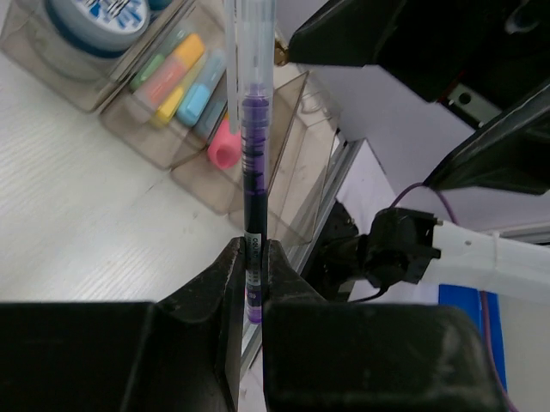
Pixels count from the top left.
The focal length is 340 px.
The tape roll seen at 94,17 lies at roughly 0.227 metres from the camera.
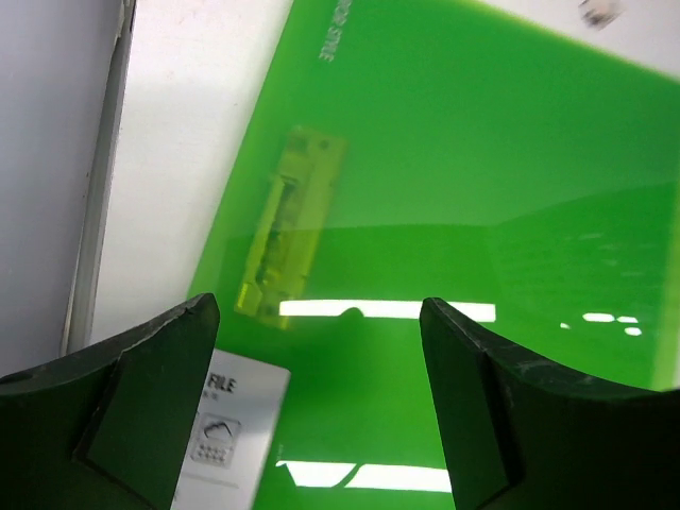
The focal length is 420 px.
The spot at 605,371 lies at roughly 0.207 metres from the camera.
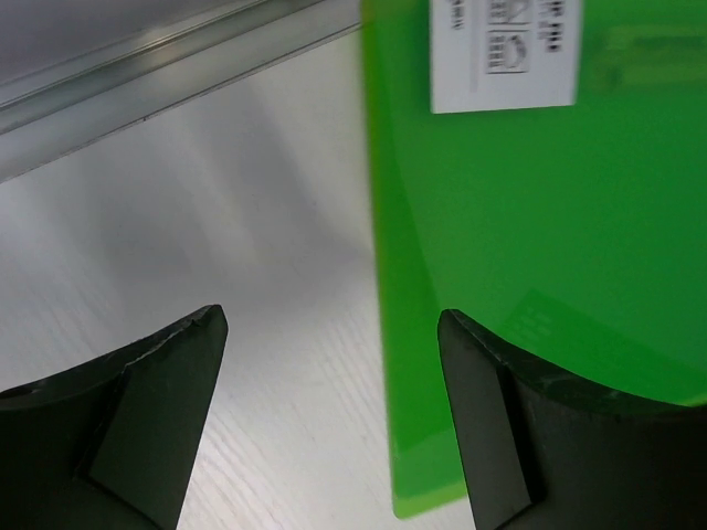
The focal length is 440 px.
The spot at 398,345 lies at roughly 0.196 metres from the camera.
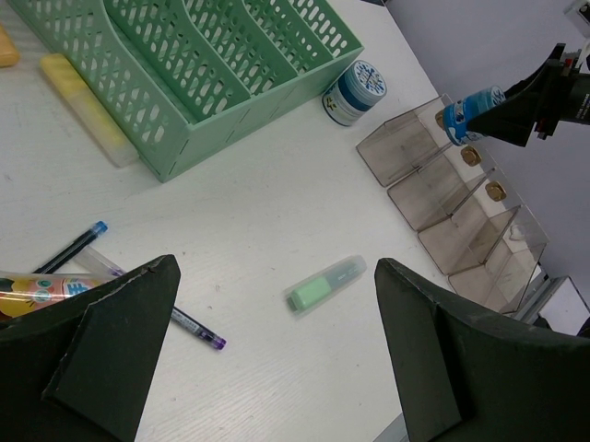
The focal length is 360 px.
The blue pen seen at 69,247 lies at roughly 0.280 metres from the camera.
